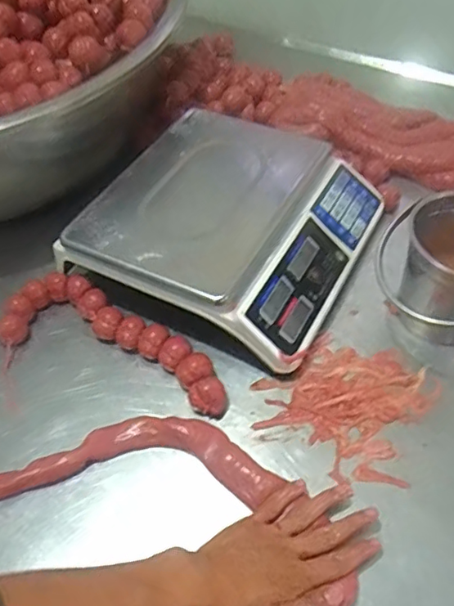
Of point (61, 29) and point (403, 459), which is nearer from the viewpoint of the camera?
point (403, 459)

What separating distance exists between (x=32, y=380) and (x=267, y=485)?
298 millimetres

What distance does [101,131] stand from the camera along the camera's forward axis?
2.599 feet

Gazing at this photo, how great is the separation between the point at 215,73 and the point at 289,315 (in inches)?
20.47

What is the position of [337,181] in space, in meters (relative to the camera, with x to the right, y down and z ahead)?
(0.149, -0.163, 0.748)

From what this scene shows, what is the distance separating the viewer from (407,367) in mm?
639

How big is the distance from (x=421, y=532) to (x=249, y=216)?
1.266 ft

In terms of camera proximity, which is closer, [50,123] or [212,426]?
[212,426]

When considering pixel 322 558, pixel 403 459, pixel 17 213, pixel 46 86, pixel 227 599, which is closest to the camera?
pixel 227 599

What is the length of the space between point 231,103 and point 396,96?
1.534 feet

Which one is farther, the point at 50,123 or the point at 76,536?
the point at 50,123

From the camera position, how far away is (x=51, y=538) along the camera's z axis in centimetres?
52.3

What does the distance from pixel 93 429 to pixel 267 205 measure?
0.33 metres

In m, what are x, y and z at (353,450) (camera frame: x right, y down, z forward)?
(0.133, 0.155, 0.574)

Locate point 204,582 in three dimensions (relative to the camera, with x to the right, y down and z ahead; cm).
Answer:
(-1.7, 21.8, 42.2)

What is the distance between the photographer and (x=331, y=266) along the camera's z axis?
2.246 feet

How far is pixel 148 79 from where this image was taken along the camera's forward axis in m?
0.81

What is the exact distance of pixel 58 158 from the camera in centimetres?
76.5

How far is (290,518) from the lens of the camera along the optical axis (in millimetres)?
511

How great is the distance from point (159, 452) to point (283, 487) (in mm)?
133

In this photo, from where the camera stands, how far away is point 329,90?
904mm

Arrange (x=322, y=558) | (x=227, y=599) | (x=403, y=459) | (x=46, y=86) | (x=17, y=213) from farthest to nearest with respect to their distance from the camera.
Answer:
1. (x=17, y=213)
2. (x=46, y=86)
3. (x=403, y=459)
4. (x=322, y=558)
5. (x=227, y=599)

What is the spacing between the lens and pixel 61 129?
72.0cm
